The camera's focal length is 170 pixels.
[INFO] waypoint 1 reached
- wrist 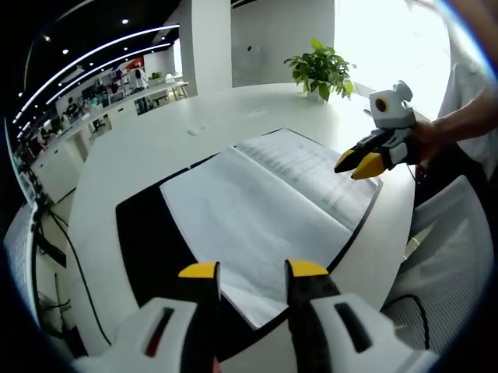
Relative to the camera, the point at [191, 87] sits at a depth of 2.36 m.
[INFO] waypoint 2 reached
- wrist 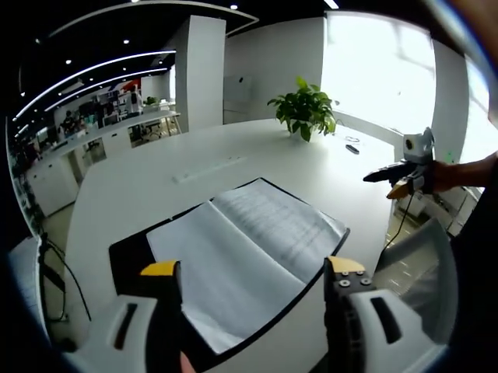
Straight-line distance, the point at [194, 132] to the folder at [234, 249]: 0.94 m.
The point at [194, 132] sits 1.02 m from the camera.
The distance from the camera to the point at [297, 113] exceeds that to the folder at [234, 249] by 0.50 m.
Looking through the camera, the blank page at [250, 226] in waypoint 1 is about 0.22 m away.
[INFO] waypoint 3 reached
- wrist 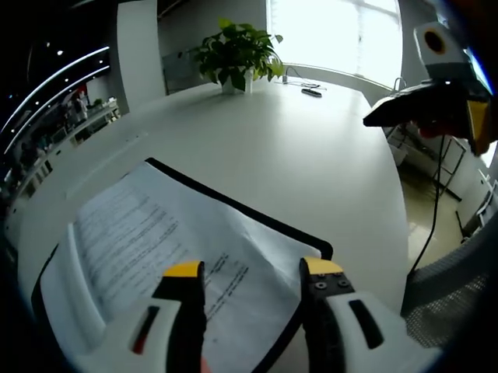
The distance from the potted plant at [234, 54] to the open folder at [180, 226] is 0.61 m.
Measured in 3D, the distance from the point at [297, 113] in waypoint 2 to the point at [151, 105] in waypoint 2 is 4.25 m.
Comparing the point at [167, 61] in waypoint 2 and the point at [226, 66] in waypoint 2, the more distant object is the point at [167, 61] in waypoint 2.
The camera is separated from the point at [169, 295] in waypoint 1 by 0.06 m.
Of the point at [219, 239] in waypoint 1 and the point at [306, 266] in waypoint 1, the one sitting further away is the point at [219, 239] in waypoint 1.
